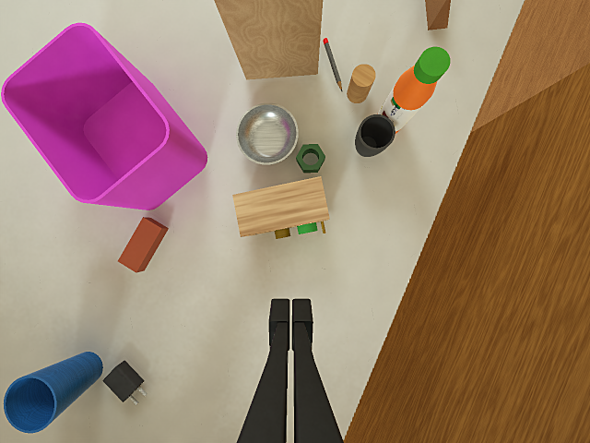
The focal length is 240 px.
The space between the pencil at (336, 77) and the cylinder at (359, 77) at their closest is 0.8 centimeters.
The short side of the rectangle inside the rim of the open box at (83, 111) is 13.7 centimeters.
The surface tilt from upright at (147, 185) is 0°.
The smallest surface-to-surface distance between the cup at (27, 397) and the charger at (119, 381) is 1.5 centimeters.
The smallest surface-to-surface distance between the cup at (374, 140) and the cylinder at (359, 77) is 4.6 centimeters.
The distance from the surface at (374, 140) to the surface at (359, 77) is 9.1 centimeters.
